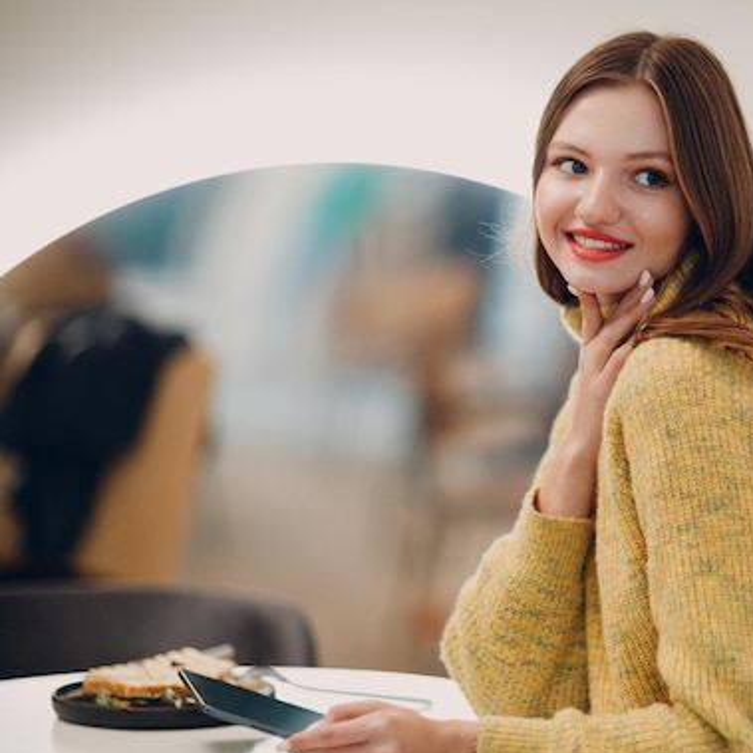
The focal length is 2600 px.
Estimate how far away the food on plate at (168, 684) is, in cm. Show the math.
Endpoints: (82, 693), (235, 659)
Real size ≈ 14.6 cm
Size in pixels = sqrt((235 - 82)^2 + (693 - 659)^2) = 157 px
Depth = focal length * real size / size in pixels = 2600 * 14.6 / 157 = 241.8 cm
